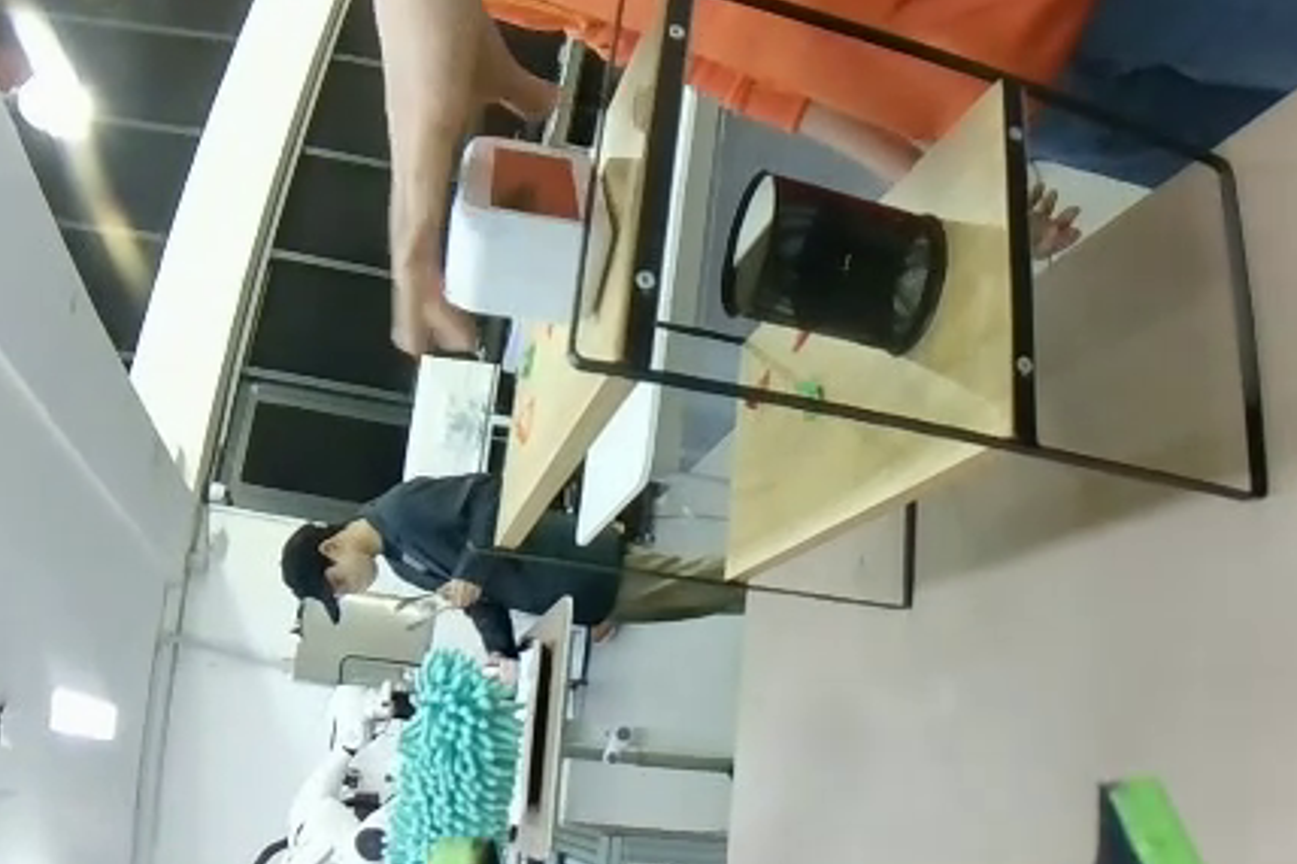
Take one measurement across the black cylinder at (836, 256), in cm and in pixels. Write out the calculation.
Real span ≈ 7.4 cm
Edges: (818, 332), (851, 199)
Span in pixels = √((851 − 818)² + (332 − 199)²) = 137 px
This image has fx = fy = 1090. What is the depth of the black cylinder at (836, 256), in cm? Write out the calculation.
Distance from the camera = focal length × real span ÷ span in pixels = 1090 × 7.4 ÷ 137 = 58.9 cm
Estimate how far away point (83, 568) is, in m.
3.65
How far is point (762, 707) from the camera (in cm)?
117.0
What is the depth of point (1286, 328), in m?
0.53
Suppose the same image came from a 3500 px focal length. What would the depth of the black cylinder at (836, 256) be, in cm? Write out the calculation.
Distance from the camera = focal length × real span ÷ span in pixels = 3500 × 7.4 ÷ 137 = 189.1 cm
